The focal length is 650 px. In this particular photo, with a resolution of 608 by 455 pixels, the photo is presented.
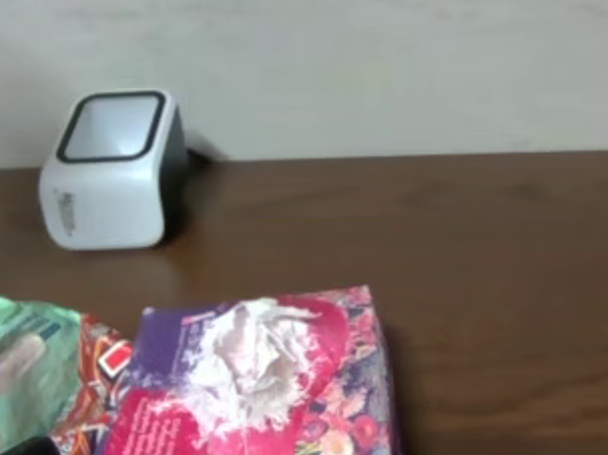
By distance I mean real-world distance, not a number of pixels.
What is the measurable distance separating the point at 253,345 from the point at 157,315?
0.204 ft

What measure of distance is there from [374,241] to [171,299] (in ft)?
0.485

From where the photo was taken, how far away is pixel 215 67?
0.586m

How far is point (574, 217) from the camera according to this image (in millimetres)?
476

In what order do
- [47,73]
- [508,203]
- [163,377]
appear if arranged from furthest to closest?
[47,73], [508,203], [163,377]

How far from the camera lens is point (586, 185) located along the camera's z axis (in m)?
0.520

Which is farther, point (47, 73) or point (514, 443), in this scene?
point (47, 73)

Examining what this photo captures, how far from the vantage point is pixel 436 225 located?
489 mm

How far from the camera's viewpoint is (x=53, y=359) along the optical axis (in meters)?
0.342

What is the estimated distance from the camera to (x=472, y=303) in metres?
0.397

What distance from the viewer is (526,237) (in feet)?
1.501

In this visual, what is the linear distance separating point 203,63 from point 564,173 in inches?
12.89

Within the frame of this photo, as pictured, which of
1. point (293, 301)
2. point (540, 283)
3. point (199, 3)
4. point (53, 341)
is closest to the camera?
point (293, 301)

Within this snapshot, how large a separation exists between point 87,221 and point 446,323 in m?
0.268

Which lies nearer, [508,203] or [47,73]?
[508,203]

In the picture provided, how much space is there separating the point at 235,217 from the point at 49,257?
140 millimetres

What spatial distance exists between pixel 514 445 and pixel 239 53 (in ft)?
1.338

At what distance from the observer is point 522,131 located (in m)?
0.577

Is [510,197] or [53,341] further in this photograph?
[510,197]

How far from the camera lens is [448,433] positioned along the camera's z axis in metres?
0.309

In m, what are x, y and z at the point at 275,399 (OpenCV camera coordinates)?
(-0.010, 0.069, 0.260)

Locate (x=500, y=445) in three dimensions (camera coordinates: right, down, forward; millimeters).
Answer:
(94, 105, 298)

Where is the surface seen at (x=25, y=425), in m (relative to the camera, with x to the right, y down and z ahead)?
(-0.129, 0.093, 0.317)
